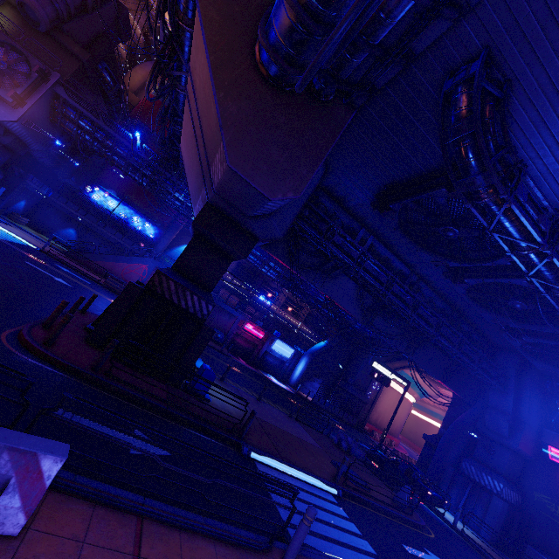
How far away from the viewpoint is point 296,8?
6.57 metres

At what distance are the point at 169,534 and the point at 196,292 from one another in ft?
29.2

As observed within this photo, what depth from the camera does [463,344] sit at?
63.1 ft

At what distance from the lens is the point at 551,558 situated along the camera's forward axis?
57.0ft

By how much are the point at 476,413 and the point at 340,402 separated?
16140 millimetres

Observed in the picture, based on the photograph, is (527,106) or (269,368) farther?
(269,368)

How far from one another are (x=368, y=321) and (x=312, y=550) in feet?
51.8

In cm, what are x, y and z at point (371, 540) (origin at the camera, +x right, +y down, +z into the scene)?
(306, 866, 929)

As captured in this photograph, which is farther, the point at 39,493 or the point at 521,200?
the point at 521,200

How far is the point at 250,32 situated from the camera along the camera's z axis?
8.73m

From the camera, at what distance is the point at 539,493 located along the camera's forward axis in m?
20.1

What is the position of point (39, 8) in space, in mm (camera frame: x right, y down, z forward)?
(-21432, -24243, 24984)

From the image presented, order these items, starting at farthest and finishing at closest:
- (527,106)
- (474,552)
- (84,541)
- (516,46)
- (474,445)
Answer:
(474,445) > (474,552) > (527,106) > (516,46) > (84,541)

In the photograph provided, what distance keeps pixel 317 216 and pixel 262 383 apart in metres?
19.0

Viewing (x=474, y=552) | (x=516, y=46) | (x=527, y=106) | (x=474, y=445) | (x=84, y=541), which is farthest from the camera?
(x=474, y=445)

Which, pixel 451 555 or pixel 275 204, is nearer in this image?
pixel 275 204

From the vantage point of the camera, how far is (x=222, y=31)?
331 inches

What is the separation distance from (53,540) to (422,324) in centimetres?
1884

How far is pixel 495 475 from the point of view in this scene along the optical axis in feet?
66.1

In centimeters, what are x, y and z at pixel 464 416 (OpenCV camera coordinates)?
(1608, 1190, 2433)

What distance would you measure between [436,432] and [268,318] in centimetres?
5379

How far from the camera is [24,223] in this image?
105 ft

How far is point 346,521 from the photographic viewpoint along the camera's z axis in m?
9.54
